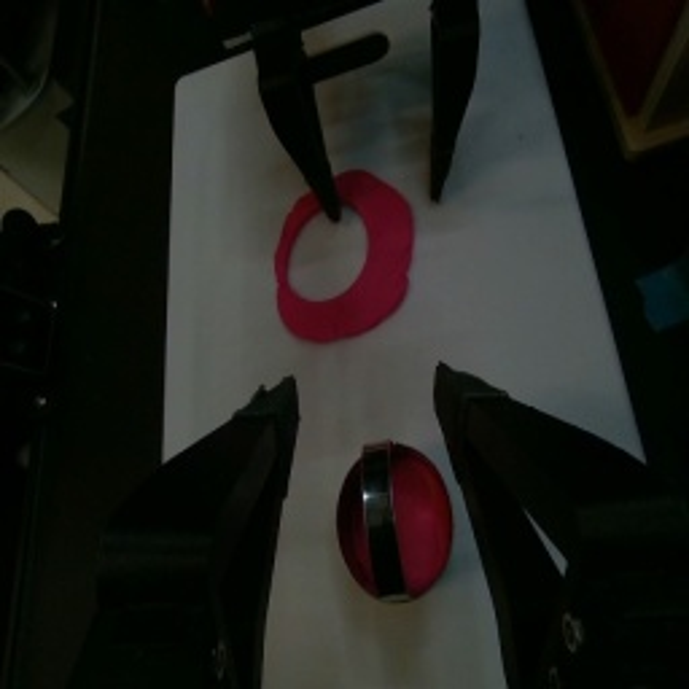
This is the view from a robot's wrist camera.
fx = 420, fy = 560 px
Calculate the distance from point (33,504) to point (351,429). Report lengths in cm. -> 22.9 centimetres
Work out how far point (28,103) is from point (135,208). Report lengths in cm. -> 104.3 centimetres
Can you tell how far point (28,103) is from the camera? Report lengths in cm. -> 106.3 centimetres
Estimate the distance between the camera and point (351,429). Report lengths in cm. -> 23.3 centimetres
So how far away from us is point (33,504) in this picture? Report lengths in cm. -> 28.7 centimetres
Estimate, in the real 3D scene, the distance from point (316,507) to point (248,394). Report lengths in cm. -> 6.7 centimetres
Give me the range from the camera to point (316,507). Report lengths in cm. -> 22.7 centimetres
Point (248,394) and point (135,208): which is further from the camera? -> Point (135,208)
